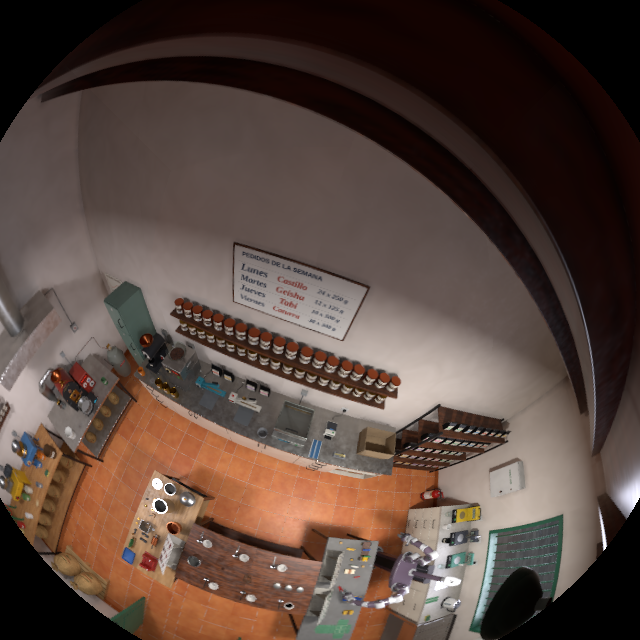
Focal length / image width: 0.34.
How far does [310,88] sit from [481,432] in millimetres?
3002

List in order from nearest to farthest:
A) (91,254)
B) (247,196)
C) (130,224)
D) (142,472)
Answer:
(247,196)
(130,224)
(91,254)
(142,472)

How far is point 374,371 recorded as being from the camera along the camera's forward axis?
5.730 ft

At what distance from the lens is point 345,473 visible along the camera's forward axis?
8.672 feet

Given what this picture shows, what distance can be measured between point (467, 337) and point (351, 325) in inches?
35.11

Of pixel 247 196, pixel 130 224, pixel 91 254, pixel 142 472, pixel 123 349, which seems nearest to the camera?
pixel 247 196

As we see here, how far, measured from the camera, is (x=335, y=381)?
187.1 cm

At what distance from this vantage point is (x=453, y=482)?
7.766ft

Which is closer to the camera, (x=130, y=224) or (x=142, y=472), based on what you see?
(x=130, y=224)

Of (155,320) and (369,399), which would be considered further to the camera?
(155,320)

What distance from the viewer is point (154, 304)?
6.627 ft

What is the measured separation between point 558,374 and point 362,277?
98.39 inches

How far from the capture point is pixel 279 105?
71.7cm

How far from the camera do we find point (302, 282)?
140.2 centimetres

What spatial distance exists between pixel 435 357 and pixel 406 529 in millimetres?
2885

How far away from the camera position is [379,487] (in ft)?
8.641

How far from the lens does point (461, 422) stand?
190.1 cm

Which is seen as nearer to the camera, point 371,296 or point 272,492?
point 371,296

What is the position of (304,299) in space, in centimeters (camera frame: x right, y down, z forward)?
(-10.5, -13.9, 149.0)

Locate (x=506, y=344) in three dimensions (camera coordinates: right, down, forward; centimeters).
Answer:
(149.5, 19.6, 131.8)

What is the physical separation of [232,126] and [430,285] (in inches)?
58.52

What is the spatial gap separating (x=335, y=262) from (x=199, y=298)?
4.169 ft

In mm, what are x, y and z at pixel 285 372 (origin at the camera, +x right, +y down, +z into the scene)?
(-309, 470, 1921)
